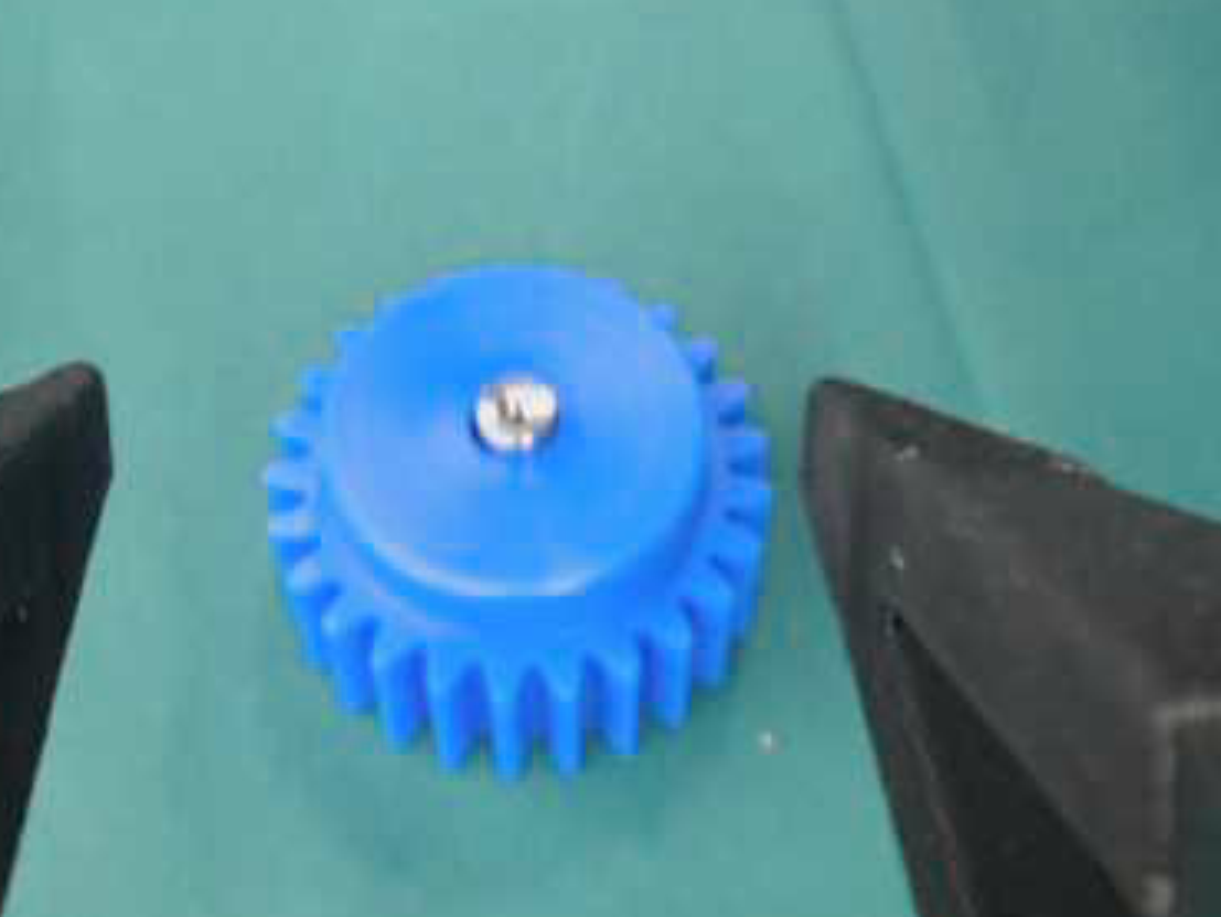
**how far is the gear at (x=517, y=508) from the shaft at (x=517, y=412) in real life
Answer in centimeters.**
1.5 cm

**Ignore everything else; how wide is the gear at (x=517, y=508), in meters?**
0.077 m

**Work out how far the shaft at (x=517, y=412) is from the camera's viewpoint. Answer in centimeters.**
32.1 cm

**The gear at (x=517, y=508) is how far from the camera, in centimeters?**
31.5 cm

